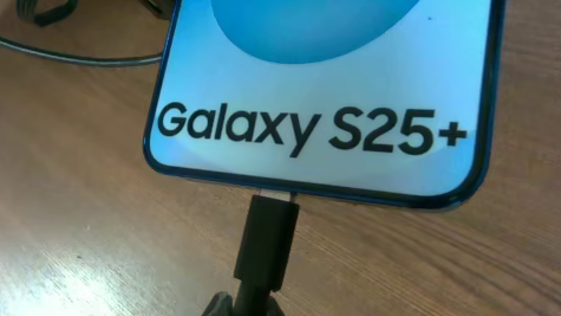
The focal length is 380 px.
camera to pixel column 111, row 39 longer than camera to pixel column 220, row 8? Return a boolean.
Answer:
true
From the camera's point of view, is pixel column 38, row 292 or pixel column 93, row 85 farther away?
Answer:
pixel column 93, row 85
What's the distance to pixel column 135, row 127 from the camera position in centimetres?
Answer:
around 41.4 cm
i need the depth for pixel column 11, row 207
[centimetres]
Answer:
around 42.8 cm
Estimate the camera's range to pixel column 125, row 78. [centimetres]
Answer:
around 45.6 cm
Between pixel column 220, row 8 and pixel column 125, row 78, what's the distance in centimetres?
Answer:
around 40.4 cm
